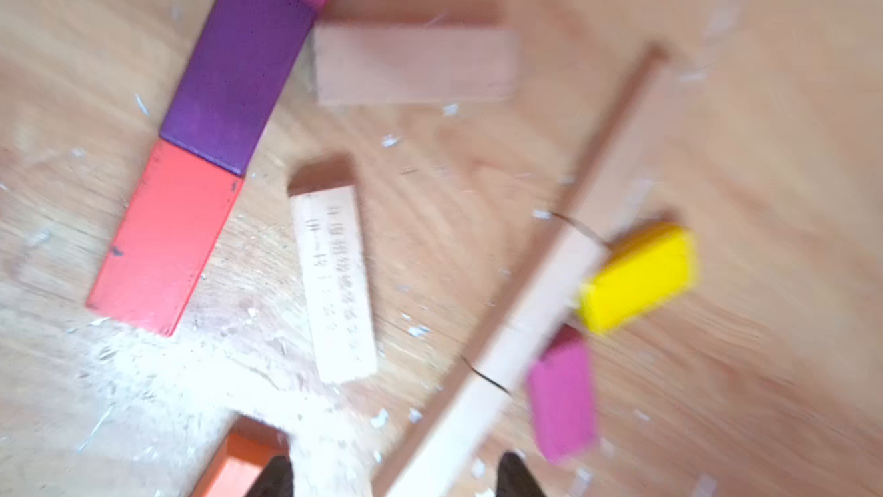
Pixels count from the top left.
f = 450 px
[request] If the image were flipped vertically, which would be further left, the plain wooden block located at column 375, row 63 or the orange block located at column 183, row 199?
(A) the plain wooden block
(B) the orange block
[reply] (B)
[request] If the orange block located at column 183, row 199 tows the plain wooden block located at column 375, row 63 behind it, which way is the pair heading in the image, left or right?
(A) left
(B) right
[reply] (A)
[request] A puck slides from the purple block located at column 255, row 32 horizontally toward the right border of the image. Will it go over the image's central vertical line?
(A) no
(B) yes
[reply] (B)
